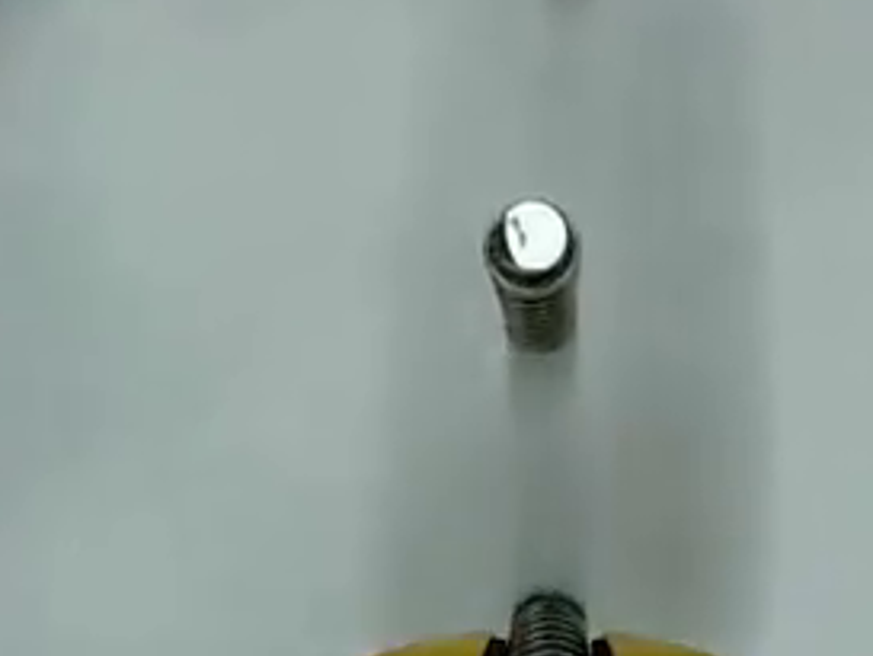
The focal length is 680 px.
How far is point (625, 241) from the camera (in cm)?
16.3
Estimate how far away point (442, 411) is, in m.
0.157
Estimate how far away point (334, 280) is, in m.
0.163
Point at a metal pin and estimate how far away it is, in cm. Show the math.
Pixel: (532, 251)
Endpoints: (490, 275), (574, 275)
Size in pixels = 574 - 490 = 84 px
Real size ≈ 1.3 cm
Distance = focal length * real size / size in pixels = 680 * 1.3 / 84 = 10.5 cm
